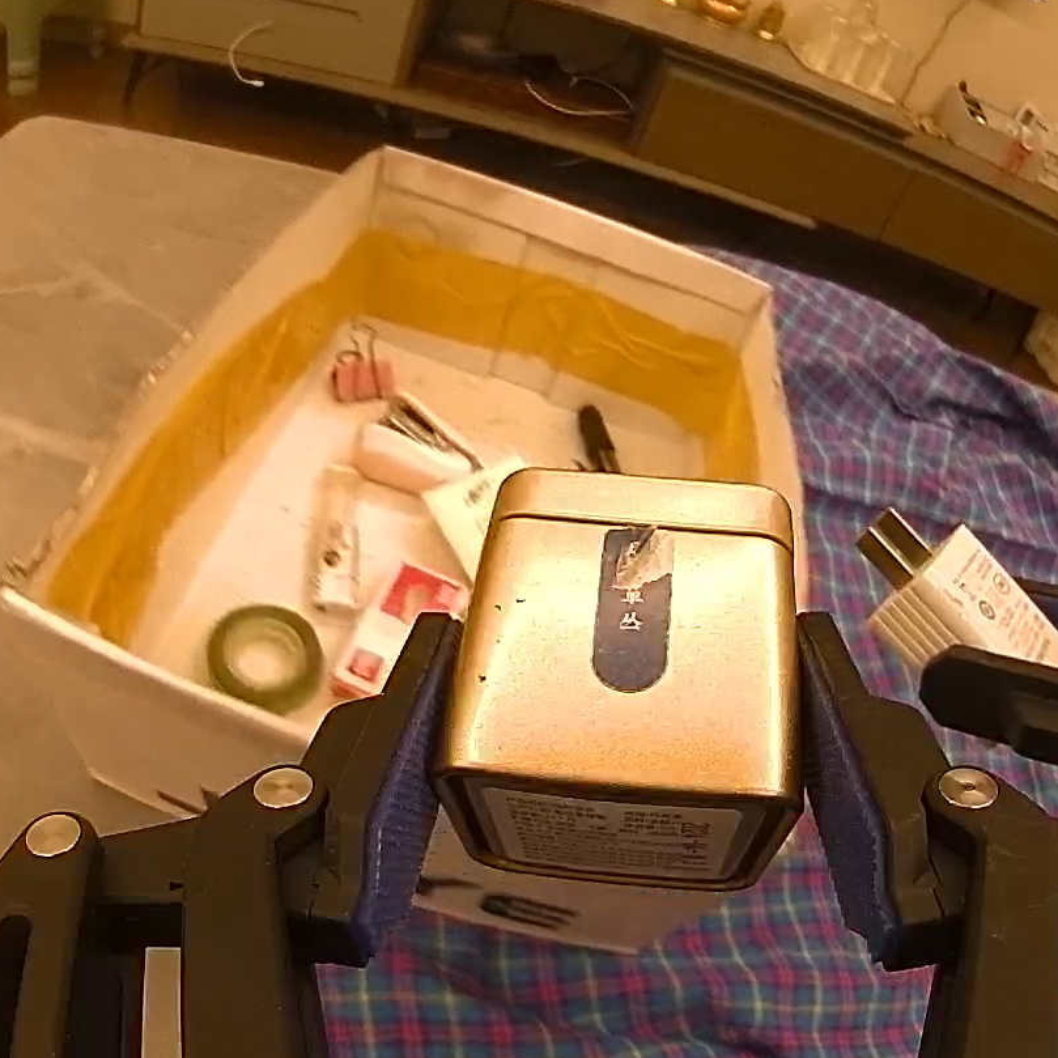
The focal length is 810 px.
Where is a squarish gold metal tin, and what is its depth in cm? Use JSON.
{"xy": [632, 644], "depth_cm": 10.1}
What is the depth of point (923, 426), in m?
0.58
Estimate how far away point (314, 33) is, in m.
1.38
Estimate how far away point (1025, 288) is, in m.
1.77
